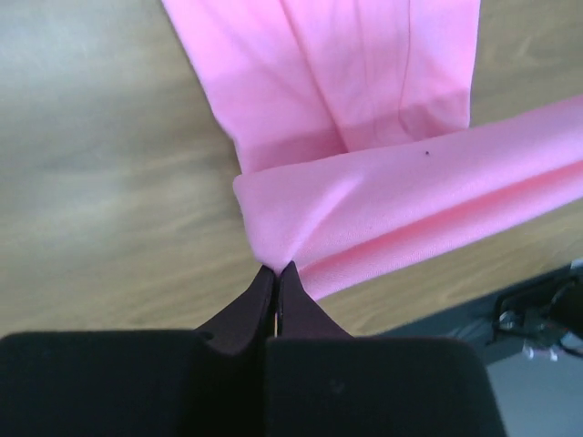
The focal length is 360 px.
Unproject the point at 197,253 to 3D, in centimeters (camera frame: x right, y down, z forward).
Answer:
(-7.7, 2.4, 28.3)

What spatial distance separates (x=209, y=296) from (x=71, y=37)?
0.20 m

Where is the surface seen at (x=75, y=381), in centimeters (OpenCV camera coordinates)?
(-1.9, 1.4, 3.1)

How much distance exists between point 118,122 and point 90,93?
2.2cm

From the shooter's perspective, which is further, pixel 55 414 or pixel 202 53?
pixel 202 53

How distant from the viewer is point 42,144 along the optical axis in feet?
0.72

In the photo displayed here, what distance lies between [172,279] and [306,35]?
20.6cm

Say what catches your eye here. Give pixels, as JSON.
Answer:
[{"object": "pink cloth", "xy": [382, 200]}]

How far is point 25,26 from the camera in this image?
19.4cm

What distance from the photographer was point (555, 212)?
1.283ft

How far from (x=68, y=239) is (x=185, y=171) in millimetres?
95

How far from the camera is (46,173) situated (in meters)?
0.23

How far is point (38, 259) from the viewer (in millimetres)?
248

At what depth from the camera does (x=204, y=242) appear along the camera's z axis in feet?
0.92

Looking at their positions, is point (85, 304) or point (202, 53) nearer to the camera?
point (202, 53)

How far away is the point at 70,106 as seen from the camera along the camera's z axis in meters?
0.21

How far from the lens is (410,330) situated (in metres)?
0.41

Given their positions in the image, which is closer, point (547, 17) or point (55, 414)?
point (55, 414)
